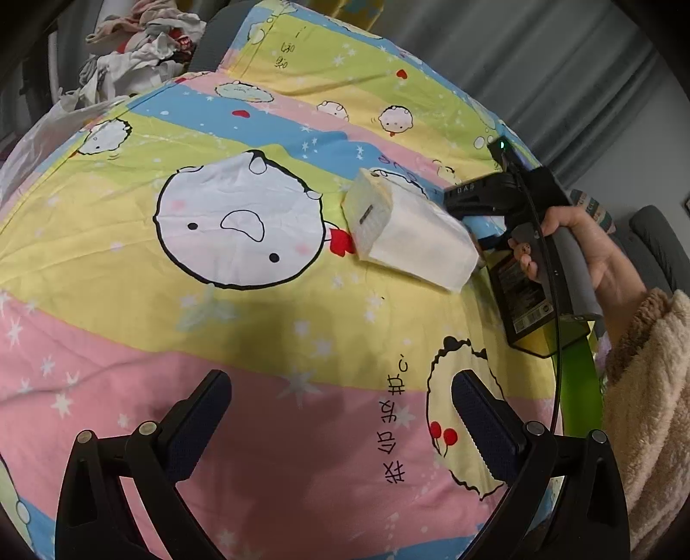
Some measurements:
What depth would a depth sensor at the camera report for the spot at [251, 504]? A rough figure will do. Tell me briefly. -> It's about 10 cm away.
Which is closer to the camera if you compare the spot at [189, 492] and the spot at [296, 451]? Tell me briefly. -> the spot at [189, 492]
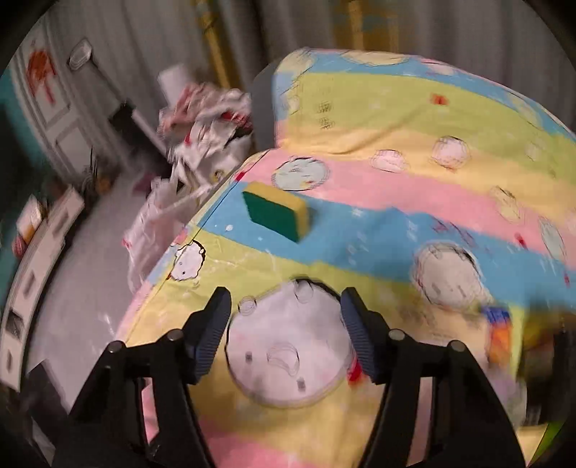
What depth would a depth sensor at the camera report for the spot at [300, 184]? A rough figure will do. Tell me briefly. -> It's about 38 cm away.
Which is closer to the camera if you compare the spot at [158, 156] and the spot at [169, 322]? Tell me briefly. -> the spot at [169, 322]
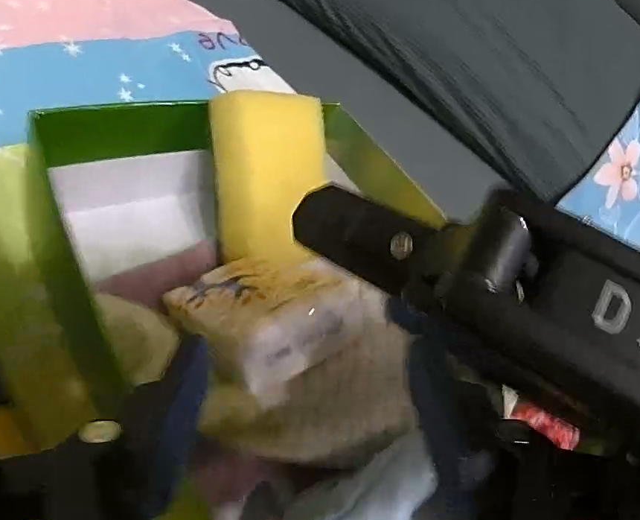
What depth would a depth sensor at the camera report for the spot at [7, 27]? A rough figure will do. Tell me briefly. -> It's about 29 cm away.
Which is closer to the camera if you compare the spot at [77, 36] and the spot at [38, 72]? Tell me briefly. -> the spot at [38, 72]
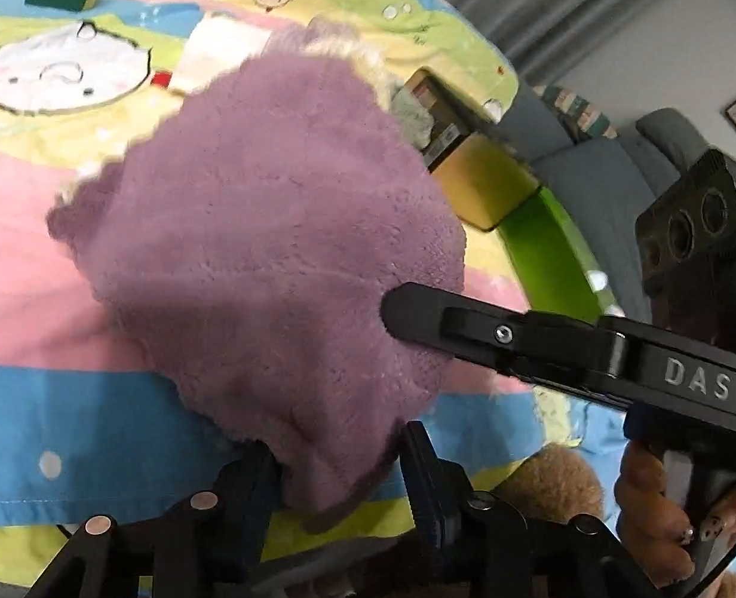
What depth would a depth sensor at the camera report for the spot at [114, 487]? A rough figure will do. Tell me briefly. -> It's about 9 cm away.
